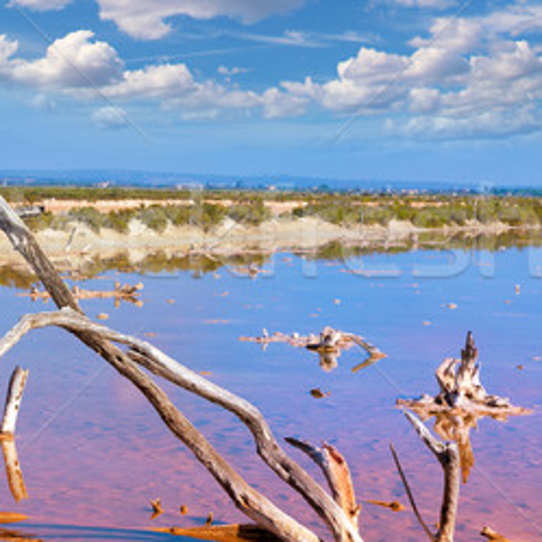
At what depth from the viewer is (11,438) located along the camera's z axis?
13046 mm

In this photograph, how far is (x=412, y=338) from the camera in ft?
76.8

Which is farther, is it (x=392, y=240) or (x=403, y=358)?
(x=392, y=240)

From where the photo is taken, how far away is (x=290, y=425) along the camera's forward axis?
45.3 feet

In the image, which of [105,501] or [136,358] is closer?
[136,358]

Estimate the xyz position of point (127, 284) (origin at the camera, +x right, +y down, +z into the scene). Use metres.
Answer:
(-5.04, 0.46, 34.24)

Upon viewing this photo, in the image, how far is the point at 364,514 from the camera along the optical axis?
9919mm

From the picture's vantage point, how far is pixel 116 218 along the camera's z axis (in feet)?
205

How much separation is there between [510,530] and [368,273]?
32.4 m

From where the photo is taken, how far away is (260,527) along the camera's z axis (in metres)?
9.01

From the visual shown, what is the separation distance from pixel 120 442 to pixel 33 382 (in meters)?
5.08

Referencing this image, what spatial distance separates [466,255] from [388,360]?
3452 centimetres

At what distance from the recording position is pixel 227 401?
323 inches

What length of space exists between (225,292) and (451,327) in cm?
944

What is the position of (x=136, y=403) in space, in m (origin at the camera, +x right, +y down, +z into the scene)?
(-2.16, 2.12, 15.67)

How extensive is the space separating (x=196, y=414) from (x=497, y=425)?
4398 mm

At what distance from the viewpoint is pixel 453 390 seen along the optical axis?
15126 mm

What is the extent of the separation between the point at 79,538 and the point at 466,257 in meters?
44.7

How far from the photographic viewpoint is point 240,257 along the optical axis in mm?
49831

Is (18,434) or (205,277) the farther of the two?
(205,277)

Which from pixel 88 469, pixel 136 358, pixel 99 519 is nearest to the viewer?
pixel 136 358

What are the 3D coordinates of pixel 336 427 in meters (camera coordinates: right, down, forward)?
(0.90, 2.18, 13.80)

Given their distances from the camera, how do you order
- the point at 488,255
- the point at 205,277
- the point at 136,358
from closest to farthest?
the point at 136,358 → the point at 205,277 → the point at 488,255
